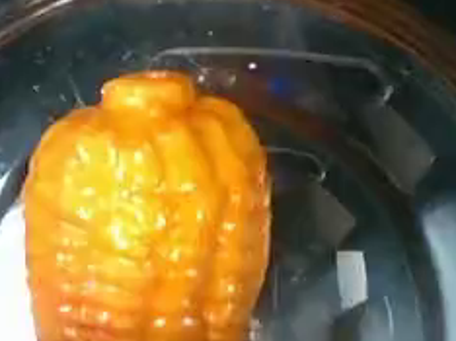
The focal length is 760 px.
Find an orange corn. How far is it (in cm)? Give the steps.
Position in the image: (149, 265)
Edges: (34, 324), (250, 324)
Size in pixels = 250 - 34 = 216 px
True size ≈ 3.7 cm
Distance from the camera = focal length * true size / size in pixels = 760 * 3.7 / 216 = 13.0 cm
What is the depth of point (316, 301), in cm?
21.9
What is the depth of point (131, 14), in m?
0.199
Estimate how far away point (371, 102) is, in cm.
20.7
